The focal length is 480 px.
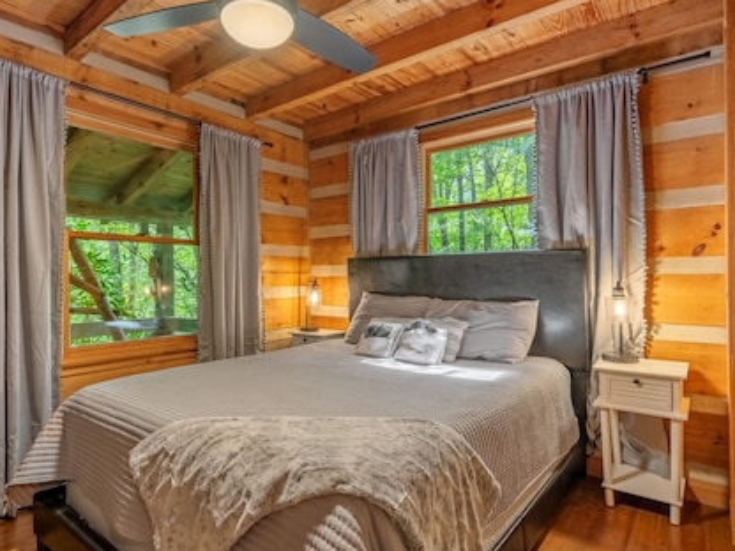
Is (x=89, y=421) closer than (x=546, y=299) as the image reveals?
Yes

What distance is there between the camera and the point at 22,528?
2125mm

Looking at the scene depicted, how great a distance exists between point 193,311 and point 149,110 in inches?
55.0

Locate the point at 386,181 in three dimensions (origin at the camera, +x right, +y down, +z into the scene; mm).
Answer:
(125, -713, 3719)

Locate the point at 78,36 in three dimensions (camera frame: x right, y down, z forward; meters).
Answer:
(-1.55, -1.28, 2.50)

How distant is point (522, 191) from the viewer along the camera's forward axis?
3333 millimetres

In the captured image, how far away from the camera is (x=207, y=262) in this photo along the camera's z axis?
3.36m

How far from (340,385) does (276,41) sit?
137 cm

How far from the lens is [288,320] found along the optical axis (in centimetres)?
414

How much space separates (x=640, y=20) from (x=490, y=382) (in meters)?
2.09

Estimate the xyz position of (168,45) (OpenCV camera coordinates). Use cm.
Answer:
(-120, -138, 285)

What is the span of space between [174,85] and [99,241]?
1146 millimetres

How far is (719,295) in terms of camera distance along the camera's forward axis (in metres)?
2.63

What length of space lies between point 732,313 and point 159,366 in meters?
3.14

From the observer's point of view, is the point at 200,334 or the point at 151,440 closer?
the point at 151,440

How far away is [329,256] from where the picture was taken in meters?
4.19

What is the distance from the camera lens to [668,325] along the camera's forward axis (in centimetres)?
275

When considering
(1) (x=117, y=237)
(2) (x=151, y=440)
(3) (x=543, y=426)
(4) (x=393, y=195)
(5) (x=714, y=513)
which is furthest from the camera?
(4) (x=393, y=195)

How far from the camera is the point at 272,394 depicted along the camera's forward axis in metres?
1.86

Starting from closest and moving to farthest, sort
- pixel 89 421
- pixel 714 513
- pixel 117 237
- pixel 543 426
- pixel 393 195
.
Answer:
pixel 89 421 → pixel 543 426 → pixel 714 513 → pixel 117 237 → pixel 393 195

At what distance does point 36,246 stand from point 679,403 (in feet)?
10.7

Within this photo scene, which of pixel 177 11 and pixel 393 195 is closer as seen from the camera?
pixel 177 11

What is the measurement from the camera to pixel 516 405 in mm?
1942
